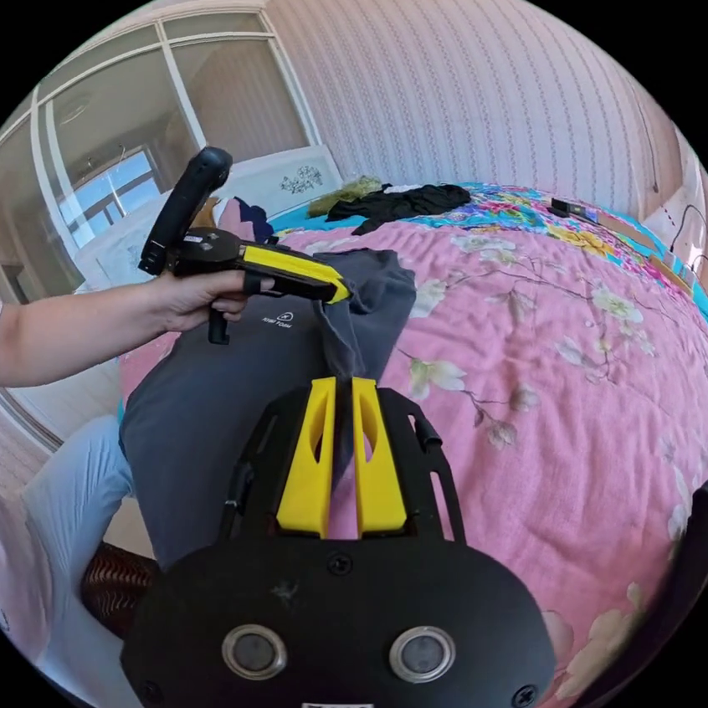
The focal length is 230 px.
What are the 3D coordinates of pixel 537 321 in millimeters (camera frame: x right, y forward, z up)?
(196, 206, 39)

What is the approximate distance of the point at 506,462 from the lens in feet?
0.389

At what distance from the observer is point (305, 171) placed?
1.308 m

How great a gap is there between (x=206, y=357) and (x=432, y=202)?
2.480 feet

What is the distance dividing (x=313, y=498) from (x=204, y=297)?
179 millimetres

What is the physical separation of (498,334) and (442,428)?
0.123 metres

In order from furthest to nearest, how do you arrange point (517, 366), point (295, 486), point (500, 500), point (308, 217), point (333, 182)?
point (333, 182) → point (308, 217) → point (517, 366) → point (500, 500) → point (295, 486)

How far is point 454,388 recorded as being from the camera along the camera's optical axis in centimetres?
17.5

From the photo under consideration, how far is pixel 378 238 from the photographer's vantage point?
483 mm

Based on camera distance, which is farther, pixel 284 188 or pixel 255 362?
pixel 284 188

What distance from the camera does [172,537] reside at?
0.407 ft

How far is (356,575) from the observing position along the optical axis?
0.119 feet

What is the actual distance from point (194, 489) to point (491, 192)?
4.112 ft

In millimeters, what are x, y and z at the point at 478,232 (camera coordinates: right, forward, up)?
(270, 436, 268)

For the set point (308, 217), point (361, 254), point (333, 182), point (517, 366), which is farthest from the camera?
point (333, 182)

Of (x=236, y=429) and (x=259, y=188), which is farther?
(x=259, y=188)

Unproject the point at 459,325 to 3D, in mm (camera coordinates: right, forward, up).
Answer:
(111, 231, 32)

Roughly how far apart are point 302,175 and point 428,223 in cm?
127.4

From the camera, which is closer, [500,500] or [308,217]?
[500,500]

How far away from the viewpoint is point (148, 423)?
23.0 centimetres

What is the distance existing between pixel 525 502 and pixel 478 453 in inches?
1.77

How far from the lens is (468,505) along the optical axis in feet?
0.355

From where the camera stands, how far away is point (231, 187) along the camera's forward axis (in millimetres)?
1055
